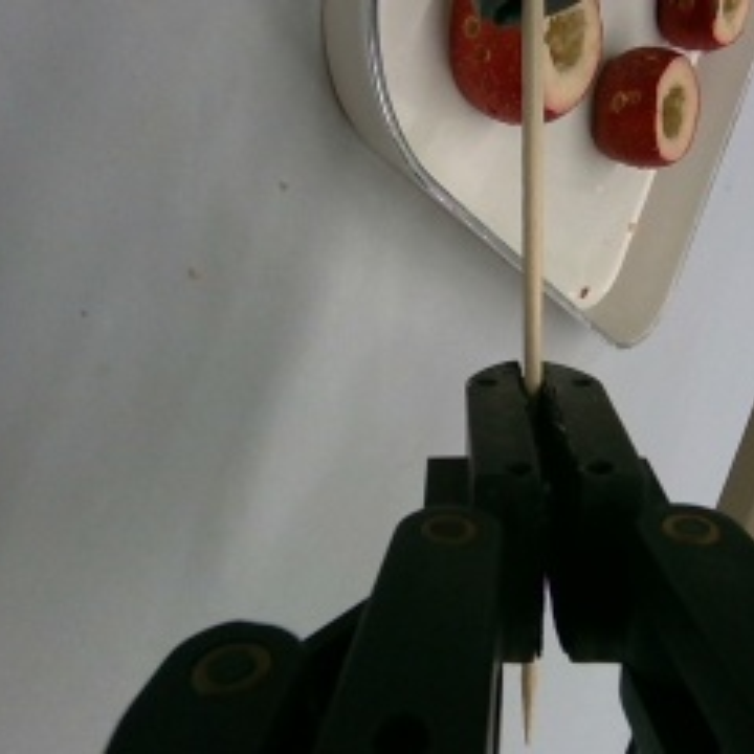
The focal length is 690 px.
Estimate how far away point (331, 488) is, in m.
0.146
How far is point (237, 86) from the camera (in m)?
0.104
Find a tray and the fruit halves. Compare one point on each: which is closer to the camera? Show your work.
Tray: pixel (623, 300), depth ≈ 21.5 cm
Fruit halves: pixel (645, 102), depth ≈ 16.8 cm
Compare the depths: 16.8 < 21.5
Answer: fruit halves
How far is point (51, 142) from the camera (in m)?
0.086
